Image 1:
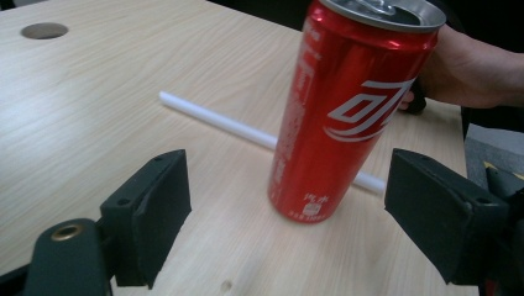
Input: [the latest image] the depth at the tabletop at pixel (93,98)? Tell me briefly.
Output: Estimated at 0.265 m.
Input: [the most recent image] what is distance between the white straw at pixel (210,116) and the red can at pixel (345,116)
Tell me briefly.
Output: 0.159 m
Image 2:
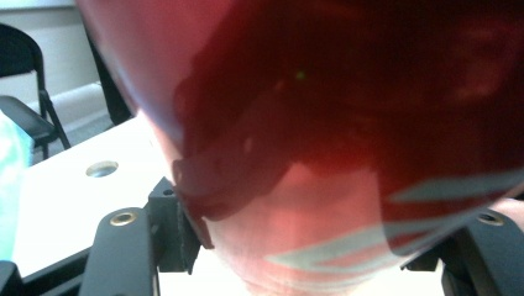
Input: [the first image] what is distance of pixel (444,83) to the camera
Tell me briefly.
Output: Depth: 0.282 m.
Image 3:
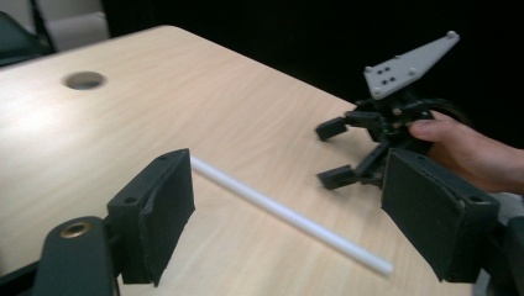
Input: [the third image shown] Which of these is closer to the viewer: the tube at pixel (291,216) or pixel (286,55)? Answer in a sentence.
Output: The closer one is the tube at pixel (291,216).
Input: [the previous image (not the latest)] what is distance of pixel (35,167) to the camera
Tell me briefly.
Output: Roughly 0.416 m.
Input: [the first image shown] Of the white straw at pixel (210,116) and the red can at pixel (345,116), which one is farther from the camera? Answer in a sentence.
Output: The white straw is the farther one.
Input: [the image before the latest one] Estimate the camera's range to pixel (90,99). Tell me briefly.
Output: About 1.687 m from the camera.
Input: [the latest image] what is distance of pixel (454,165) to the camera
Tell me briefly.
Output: Approximately 0.272 m.
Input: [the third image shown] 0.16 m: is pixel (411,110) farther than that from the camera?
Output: yes
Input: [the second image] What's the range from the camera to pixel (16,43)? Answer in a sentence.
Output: It's roughly 0.757 m from the lens.
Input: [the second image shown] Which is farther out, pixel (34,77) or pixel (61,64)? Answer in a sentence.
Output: Pixel (61,64) is further.
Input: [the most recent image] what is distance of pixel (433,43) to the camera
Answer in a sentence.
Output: That's 0.254 m.
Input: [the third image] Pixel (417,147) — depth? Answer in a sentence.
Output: It's about 0.263 m away.
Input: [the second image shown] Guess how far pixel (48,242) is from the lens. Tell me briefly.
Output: Approximately 0.316 m.
